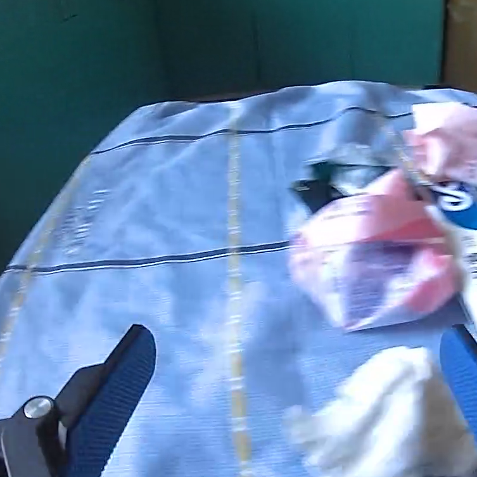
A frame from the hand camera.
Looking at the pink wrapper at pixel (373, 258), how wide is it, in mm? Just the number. 77
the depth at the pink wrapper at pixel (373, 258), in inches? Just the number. 7.3
